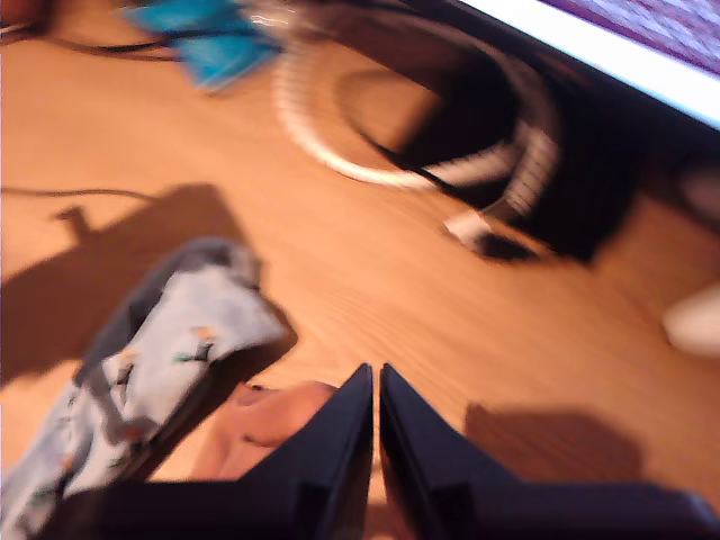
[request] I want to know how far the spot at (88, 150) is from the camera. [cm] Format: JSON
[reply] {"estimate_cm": 39}
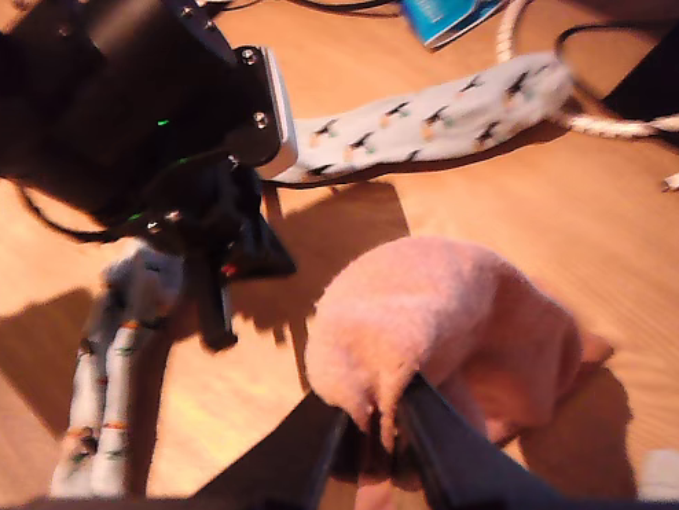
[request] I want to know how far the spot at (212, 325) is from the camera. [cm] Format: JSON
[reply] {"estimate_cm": 34}
